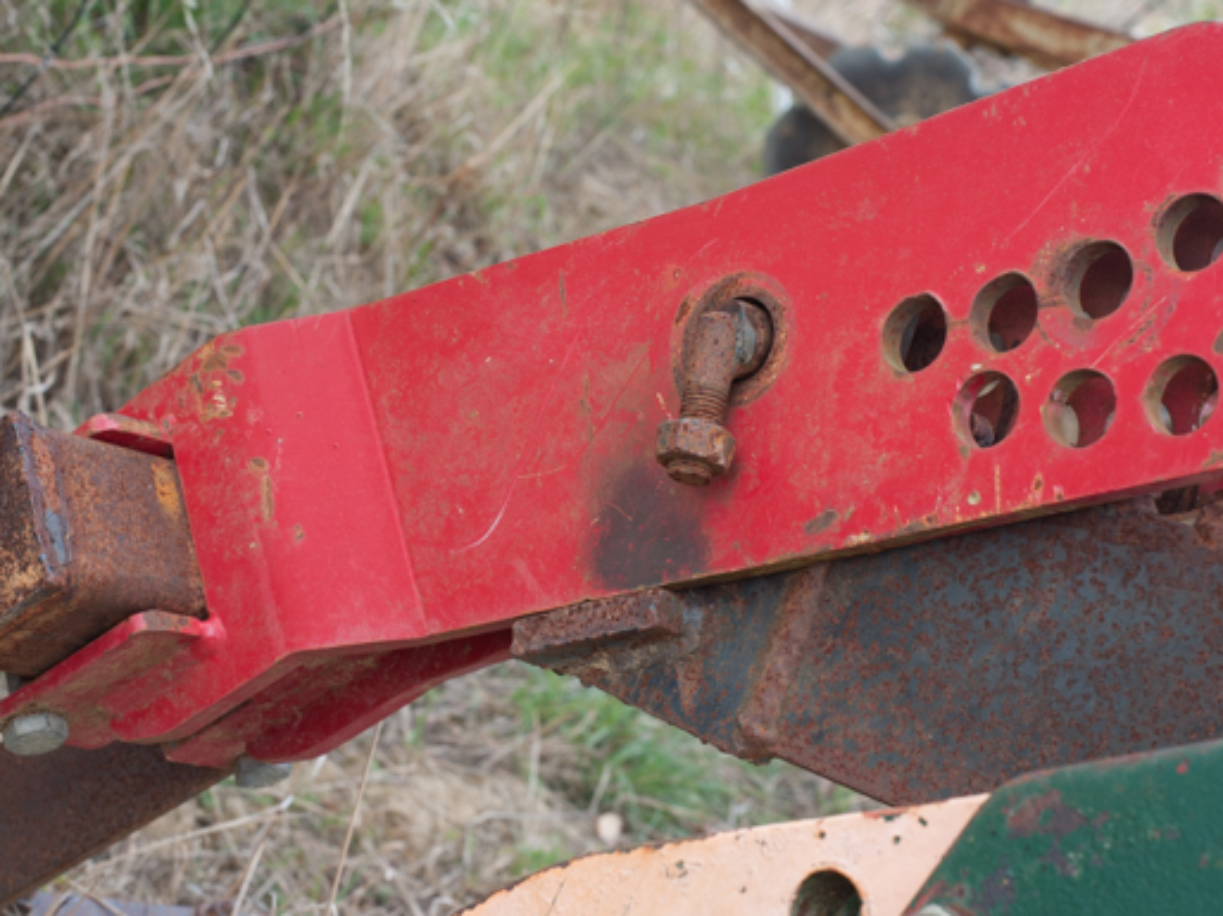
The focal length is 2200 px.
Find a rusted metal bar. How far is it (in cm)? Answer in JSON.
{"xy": [13, 831], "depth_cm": 99.2}
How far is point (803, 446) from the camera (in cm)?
75.9
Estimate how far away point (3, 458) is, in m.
0.807
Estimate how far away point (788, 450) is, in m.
0.763
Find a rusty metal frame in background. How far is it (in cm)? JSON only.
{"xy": [969, 1], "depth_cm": 250.6}
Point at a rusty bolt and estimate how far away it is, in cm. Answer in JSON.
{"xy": [712, 391], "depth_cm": 76.1}
